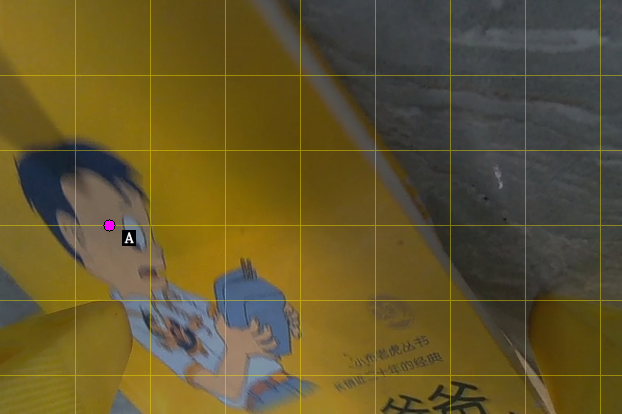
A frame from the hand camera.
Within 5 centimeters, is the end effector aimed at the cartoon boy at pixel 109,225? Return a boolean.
False

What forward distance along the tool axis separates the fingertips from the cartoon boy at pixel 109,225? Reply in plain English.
Approximately 2.2 centimeters.

